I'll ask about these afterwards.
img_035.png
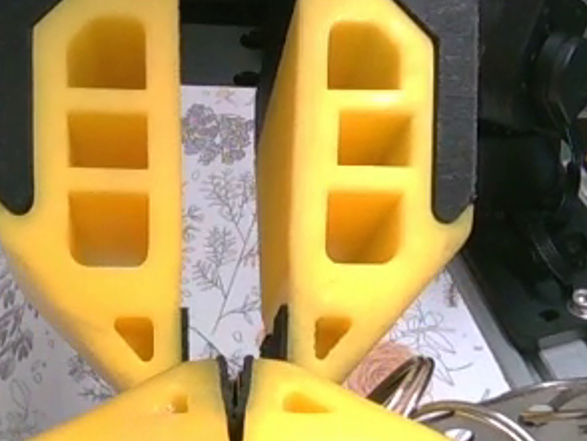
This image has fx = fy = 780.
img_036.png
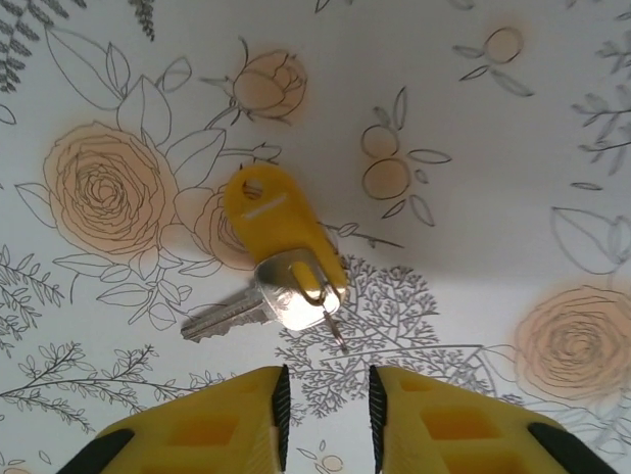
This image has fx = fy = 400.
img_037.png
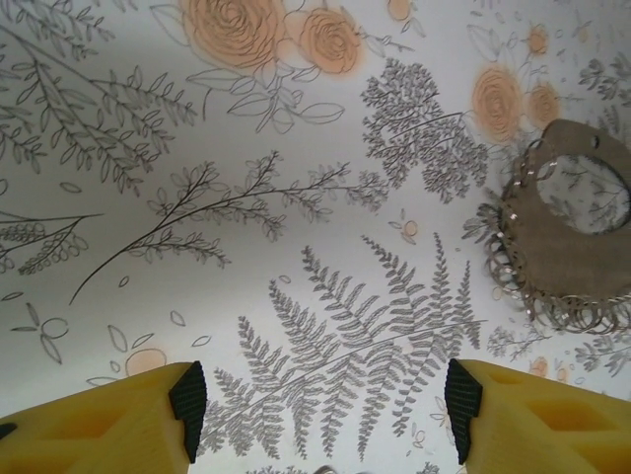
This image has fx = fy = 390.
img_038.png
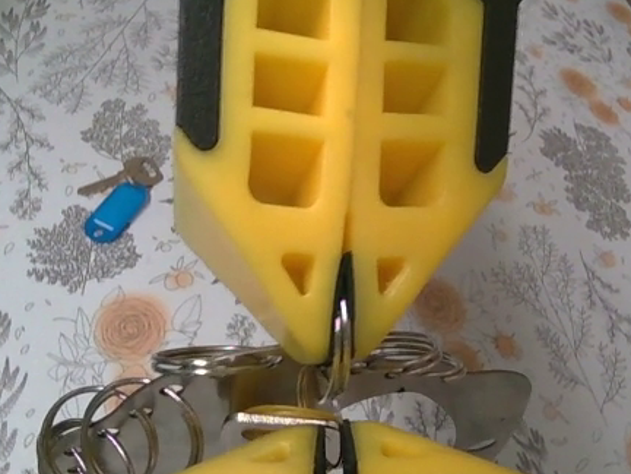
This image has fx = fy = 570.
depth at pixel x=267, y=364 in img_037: 153 mm.
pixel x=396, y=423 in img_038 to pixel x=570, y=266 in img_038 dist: 197 mm.
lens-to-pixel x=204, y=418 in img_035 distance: 79 mm.
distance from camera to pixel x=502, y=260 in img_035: 408 mm.
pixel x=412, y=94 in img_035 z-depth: 110 mm.
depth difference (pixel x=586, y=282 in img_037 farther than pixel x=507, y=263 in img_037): 36 mm.
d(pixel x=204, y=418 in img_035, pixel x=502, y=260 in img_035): 348 mm.
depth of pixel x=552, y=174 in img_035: 402 mm.
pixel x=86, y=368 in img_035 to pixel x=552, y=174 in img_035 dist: 256 mm.
